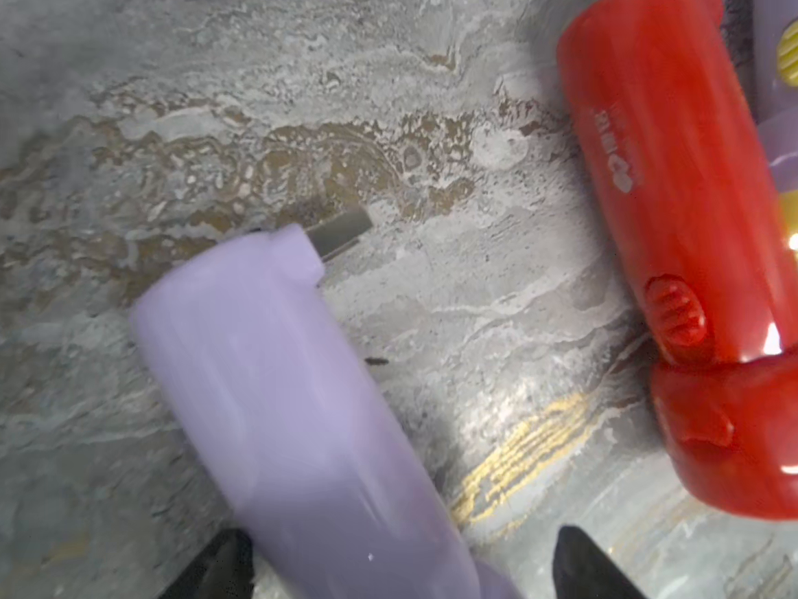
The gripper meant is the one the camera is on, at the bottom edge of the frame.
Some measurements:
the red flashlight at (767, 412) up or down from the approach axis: Up.
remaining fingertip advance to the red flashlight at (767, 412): 0.7 inches.
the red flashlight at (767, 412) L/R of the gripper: Right.
